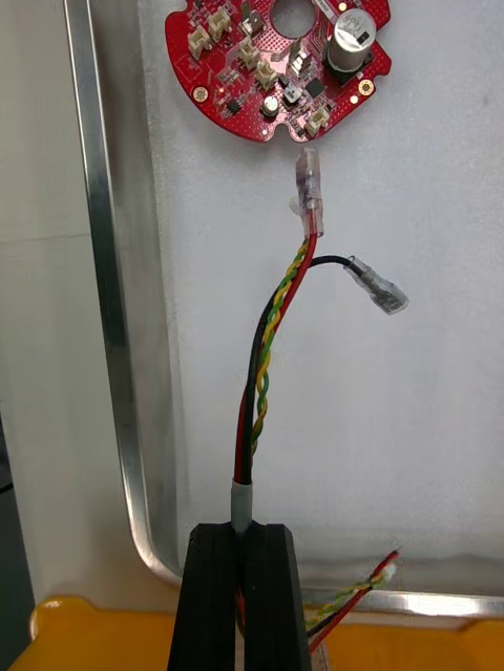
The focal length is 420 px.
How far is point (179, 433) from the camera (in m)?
0.216
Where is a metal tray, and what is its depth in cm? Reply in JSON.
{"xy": [109, 64], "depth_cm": 17.5}
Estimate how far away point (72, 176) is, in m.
0.209
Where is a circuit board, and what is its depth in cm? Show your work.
Pixel: (235, 66)
Edges: (174, 71), (389, 71)
Size in the image = 389 - 174 = 215 px
True size ≈ 9.0 cm
Depth = focal length * true size / size in the image = 420 * 9.0 / 215 = 17.6 cm
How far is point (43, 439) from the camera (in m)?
0.239
